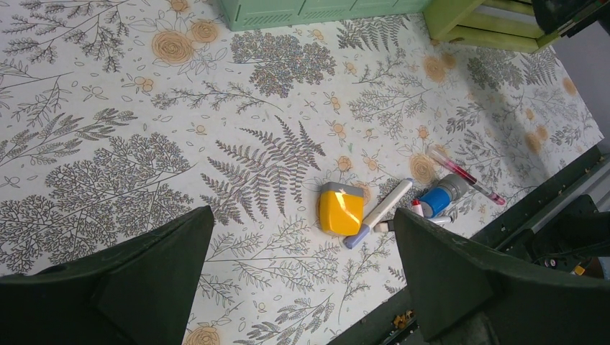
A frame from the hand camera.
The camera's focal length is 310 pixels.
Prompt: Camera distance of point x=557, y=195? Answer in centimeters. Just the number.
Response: 51.7

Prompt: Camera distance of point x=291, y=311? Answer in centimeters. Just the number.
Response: 29.1

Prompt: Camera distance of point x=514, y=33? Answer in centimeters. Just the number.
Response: 54.0

